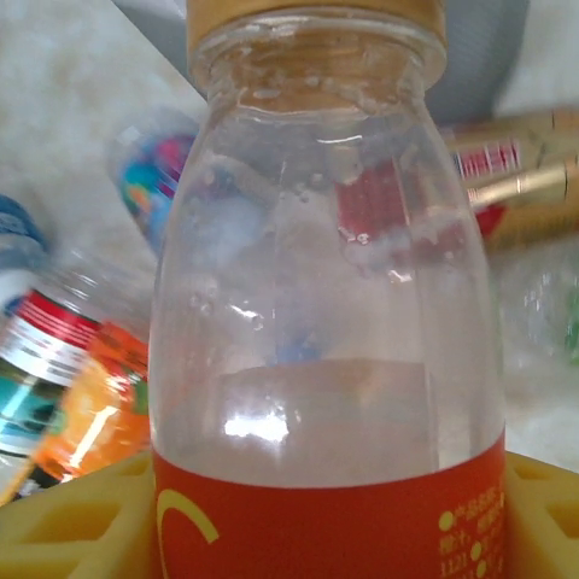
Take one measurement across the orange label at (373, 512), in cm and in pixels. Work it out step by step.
True size ≈ 4.9 cm
Edges: (157, 521), (503, 507)
Apparent size = √((503 - 157)² + (521 - 507)²) = 346 px
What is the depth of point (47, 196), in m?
0.392
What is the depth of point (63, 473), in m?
0.250
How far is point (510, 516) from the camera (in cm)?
7.2
